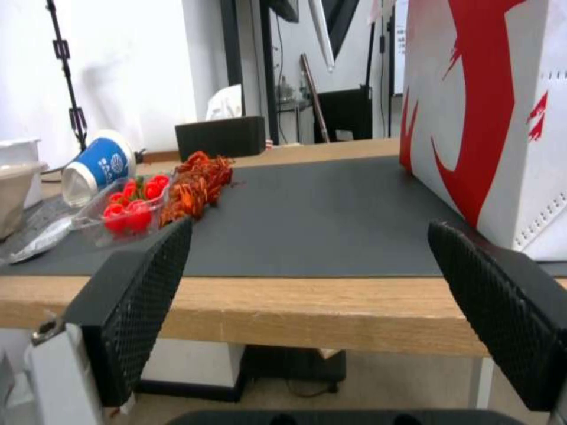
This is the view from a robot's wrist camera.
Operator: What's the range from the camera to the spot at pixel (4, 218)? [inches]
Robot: Roughly 14.6 in.
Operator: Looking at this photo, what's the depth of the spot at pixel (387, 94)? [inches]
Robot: Close to 100.3 in.
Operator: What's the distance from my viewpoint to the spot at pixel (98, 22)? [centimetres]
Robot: Estimated at 86.6 cm.
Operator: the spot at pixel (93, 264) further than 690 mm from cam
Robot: No.
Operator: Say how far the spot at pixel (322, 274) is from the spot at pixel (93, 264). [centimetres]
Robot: Roughly 24.0 cm in a straight line.
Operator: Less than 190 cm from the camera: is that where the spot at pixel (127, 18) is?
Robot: Yes.
